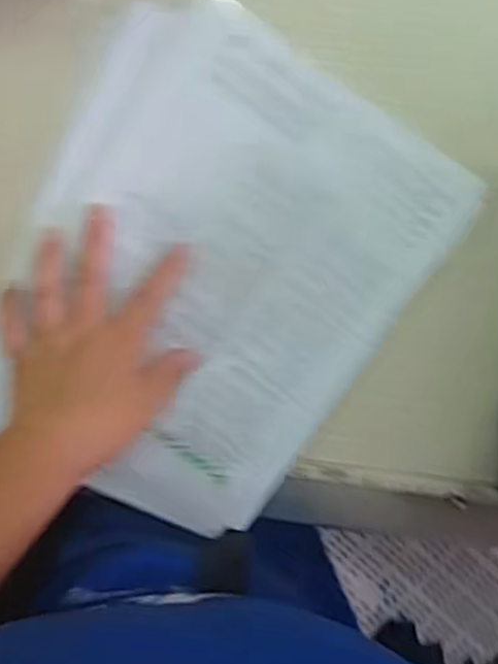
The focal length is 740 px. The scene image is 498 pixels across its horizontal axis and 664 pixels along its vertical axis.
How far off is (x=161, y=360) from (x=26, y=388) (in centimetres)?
8.5

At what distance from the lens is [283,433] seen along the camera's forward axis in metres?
0.504

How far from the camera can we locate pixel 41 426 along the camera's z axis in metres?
0.443

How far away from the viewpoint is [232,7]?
440 mm

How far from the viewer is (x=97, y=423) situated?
45.5cm

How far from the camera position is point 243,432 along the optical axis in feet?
1.660

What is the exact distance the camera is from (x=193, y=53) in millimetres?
448

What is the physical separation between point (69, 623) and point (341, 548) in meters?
1.294

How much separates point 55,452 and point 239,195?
19.7 cm

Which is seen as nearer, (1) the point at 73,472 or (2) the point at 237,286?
(1) the point at 73,472

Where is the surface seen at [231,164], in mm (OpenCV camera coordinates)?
(-11, -108, 470)

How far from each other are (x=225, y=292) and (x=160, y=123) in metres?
0.118

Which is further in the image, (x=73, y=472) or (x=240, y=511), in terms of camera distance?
(x=240, y=511)

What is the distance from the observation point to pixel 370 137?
0.461 m

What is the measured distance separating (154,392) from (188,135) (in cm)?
16.7

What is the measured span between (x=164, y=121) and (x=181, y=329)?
137mm

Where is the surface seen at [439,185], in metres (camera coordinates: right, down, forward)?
(0.121, -0.093, 0.465)

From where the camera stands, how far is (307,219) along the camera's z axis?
47.7 cm

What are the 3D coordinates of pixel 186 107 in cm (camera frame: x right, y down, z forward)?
(-4.0, -14.3, 45.9)

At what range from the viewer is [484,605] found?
60.05 inches

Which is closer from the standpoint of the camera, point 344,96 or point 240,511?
point 344,96
